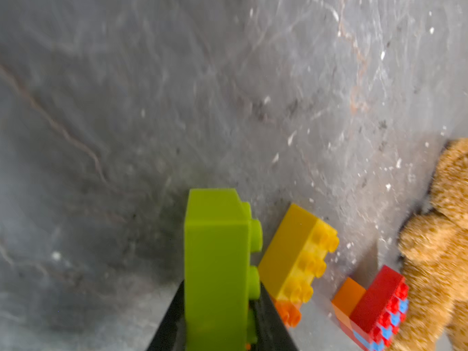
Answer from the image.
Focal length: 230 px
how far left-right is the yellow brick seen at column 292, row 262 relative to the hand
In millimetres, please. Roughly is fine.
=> 35 mm right
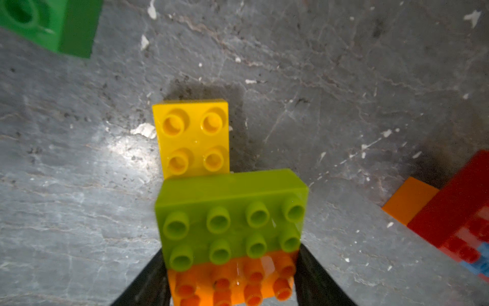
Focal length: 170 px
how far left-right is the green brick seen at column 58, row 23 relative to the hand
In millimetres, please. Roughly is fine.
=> 60 mm left
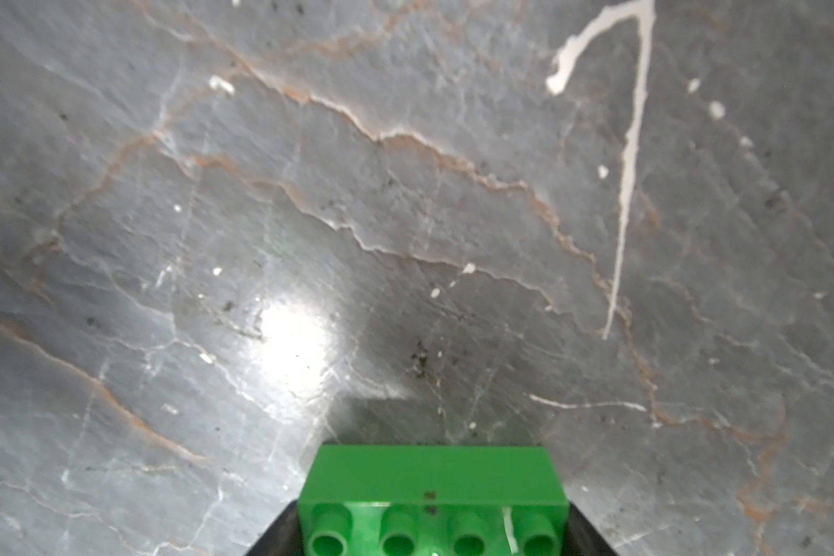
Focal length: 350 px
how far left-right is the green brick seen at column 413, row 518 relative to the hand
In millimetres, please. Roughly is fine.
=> 6 mm left
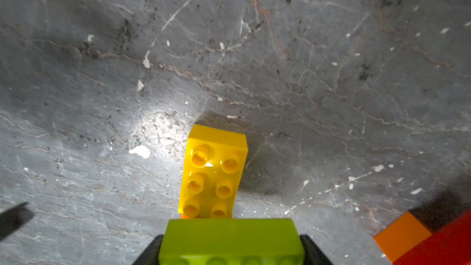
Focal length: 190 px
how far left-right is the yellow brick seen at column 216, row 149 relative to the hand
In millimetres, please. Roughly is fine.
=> 10 mm left
